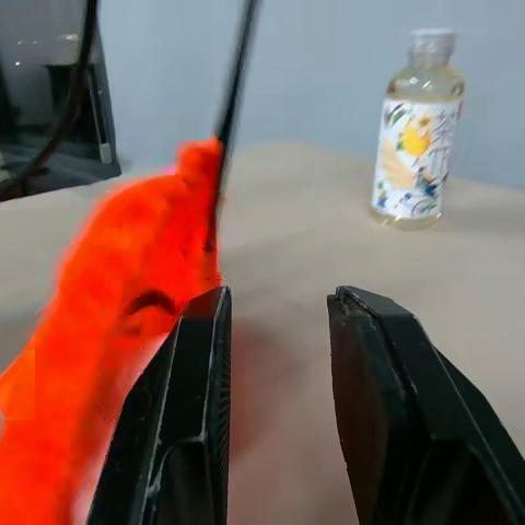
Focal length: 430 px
**Question:** Need the yellowish bottle located at (418, 130)'s length.
**Answer:** 17.3 cm.

**Question:** How wide is the yellowish bottle located at (418, 130), for grasping purposes?
**Answer:** 6.5 cm.

**Question:** What is the distance between the camera and the yellowish bottle located at (418, 130)?
**Answer:** 37.3 cm.

